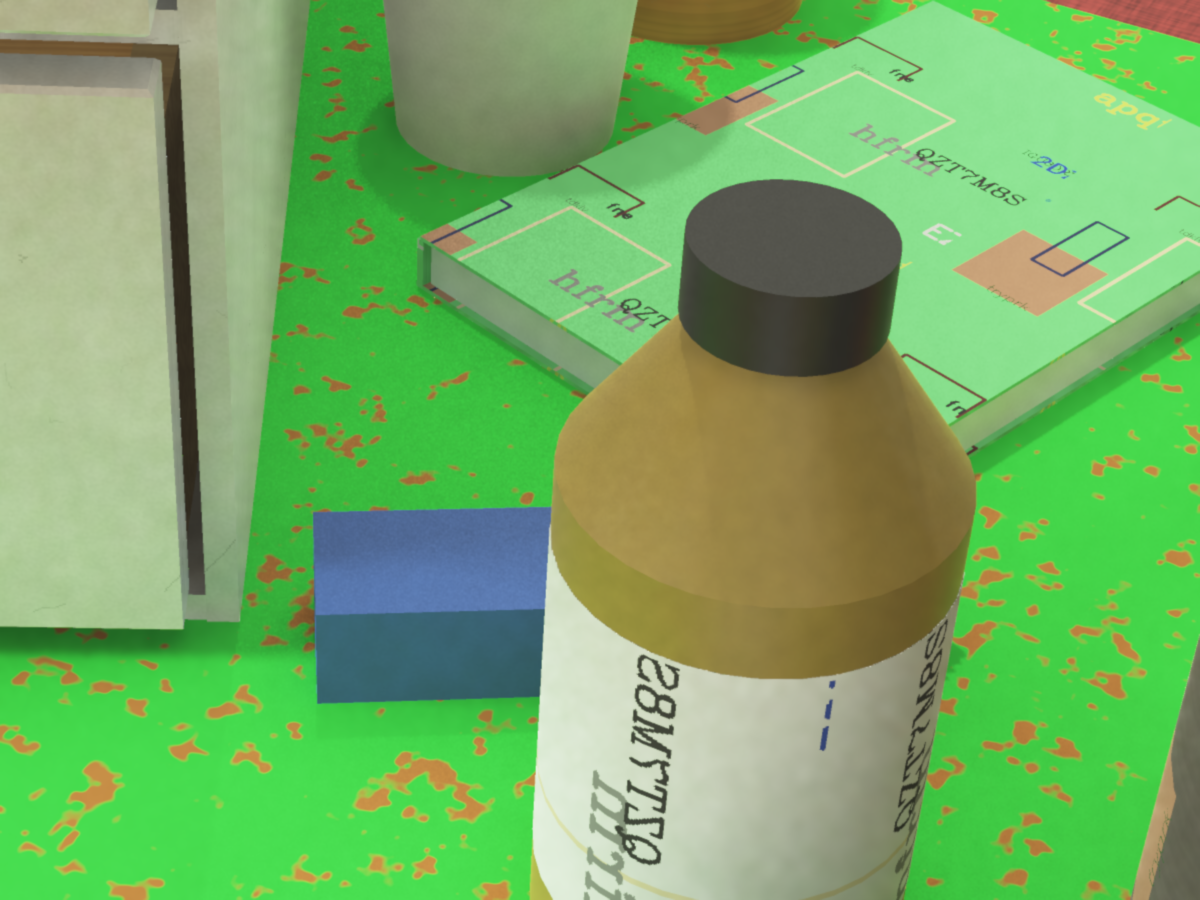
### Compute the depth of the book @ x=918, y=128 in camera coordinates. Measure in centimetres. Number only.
61.8

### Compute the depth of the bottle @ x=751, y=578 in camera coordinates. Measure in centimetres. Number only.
35.2

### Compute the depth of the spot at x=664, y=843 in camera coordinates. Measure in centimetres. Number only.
38.4

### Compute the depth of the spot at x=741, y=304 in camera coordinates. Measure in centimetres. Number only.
34.4

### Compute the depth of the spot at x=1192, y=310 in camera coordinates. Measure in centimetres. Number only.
58.4

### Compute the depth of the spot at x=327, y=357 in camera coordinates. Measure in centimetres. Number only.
55.2

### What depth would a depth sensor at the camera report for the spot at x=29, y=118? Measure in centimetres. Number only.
40.3

